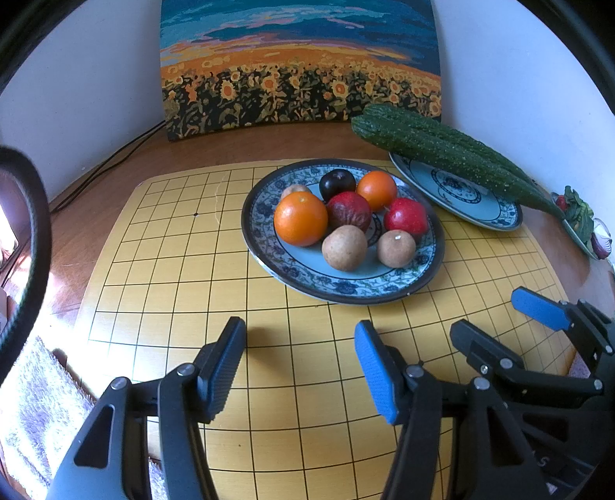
- camera range to the point at (415, 345) (centimeters): 11.7
- the point at (120, 241) to the point at (498, 311) depth separation (centimeters): 2.8
- the point at (349, 98) behind the point at (445, 233) (depth) (centimeters): 14.3
- spatial distance the point at (445, 233) to the point at (120, 241) (centimeters): 27.6
